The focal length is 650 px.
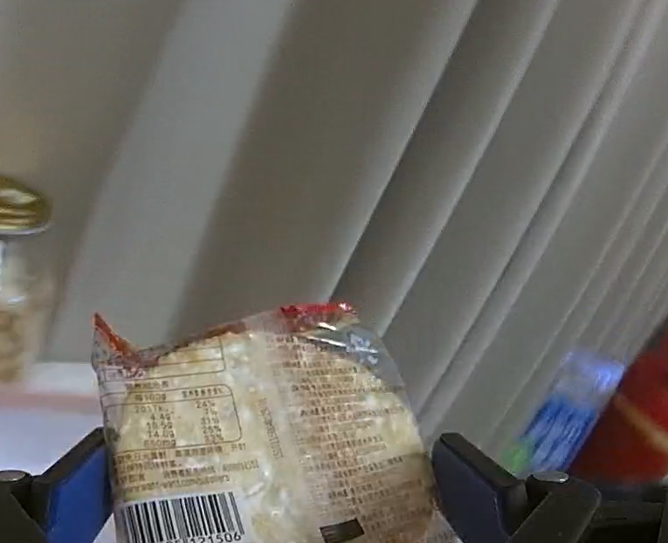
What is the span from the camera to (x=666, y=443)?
1279mm

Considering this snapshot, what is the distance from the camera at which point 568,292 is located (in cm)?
77.3

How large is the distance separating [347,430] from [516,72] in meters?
0.425

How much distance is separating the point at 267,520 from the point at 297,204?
395 mm

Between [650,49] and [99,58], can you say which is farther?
[650,49]

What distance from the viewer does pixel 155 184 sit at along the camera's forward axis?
450 millimetres

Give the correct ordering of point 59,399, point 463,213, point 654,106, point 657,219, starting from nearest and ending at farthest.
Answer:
point 59,399
point 463,213
point 654,106
point 657,219

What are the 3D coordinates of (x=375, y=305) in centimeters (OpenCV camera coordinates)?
(3.4, 2.8, 54.2)

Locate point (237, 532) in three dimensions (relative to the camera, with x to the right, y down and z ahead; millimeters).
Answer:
(-17, 47, 109)

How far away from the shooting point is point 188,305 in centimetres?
54.2

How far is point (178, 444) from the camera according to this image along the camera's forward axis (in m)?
0.119

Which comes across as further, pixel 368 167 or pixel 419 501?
pixel 368 167

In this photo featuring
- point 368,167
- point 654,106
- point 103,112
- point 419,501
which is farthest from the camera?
point 654,106

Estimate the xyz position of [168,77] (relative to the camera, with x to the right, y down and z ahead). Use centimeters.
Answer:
(-10.6, -12.7, 40.2)

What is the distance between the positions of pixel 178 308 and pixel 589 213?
467 millimetres

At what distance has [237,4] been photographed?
0.405 m

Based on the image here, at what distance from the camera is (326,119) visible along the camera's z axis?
1.543 feet

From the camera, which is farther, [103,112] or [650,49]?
[650,49]

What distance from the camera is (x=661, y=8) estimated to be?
1.907ft

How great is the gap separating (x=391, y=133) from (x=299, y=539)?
38.0cm

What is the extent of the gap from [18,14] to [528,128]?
0.428 meters

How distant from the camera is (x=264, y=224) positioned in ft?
1.675

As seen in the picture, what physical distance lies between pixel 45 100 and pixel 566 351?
775 mm
